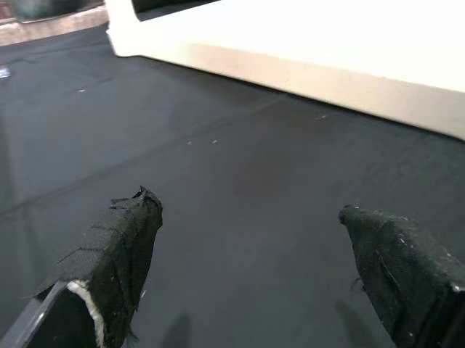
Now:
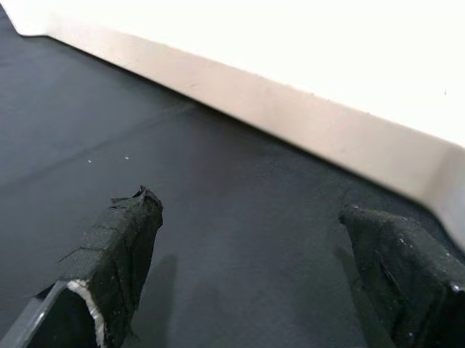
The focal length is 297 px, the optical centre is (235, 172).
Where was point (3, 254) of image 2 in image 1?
hidden
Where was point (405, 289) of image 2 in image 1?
on the gripper
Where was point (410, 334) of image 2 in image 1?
on the gripper
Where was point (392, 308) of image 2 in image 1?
on the gripper
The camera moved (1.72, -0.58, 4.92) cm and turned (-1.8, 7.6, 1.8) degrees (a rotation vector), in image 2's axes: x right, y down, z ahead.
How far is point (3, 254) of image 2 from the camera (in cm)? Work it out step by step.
Match in image 1: hidden, so can't triangulate
Estimated depth ≈ 14.8 cm
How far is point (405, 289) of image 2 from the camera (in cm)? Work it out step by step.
Match in image 1: it moves with the camera, so can't triangulate
Estimated depth ≈ 7.0 cm
